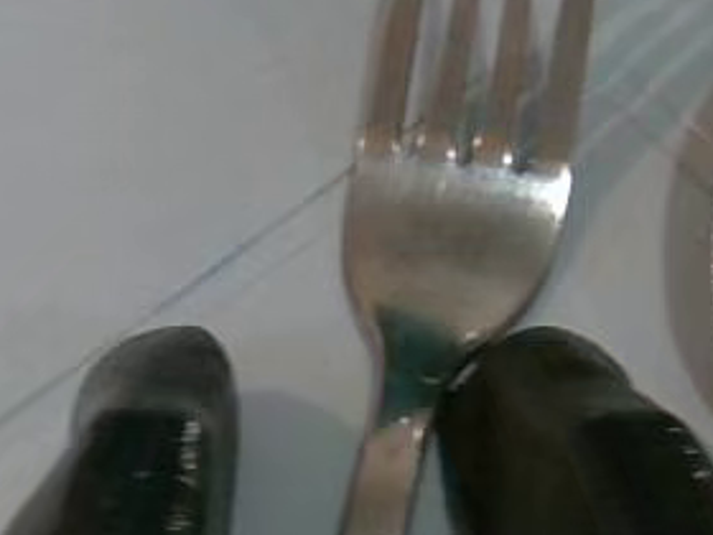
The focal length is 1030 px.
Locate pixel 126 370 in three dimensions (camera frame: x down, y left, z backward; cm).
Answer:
(1.0, 2.2, -9.8)

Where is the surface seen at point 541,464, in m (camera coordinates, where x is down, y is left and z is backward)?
(0.016, -0.015, -0.086)

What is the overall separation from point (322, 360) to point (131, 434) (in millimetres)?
26

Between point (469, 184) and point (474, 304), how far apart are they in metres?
0.014

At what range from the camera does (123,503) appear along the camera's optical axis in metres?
0.075

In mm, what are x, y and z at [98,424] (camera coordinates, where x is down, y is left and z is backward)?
(14, 23, -88)

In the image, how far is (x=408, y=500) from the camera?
9.6 centimetres

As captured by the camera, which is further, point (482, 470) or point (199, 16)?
point (199, 16)

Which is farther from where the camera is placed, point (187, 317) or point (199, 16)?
point (199, 16)

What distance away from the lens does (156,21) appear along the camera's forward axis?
132 mm

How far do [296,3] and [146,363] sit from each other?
55mm

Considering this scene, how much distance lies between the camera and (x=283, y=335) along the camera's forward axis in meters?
0.107

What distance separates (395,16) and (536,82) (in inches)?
0.69

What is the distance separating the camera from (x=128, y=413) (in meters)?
0.087

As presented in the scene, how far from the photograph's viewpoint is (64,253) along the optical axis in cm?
11.4

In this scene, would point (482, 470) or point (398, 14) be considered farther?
point (398, 14)

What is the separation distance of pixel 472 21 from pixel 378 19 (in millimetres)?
14

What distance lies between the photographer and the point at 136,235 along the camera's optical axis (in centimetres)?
11.5

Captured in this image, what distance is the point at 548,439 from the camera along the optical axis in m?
0.087

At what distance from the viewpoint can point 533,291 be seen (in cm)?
10.5

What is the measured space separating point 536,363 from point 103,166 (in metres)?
0.055
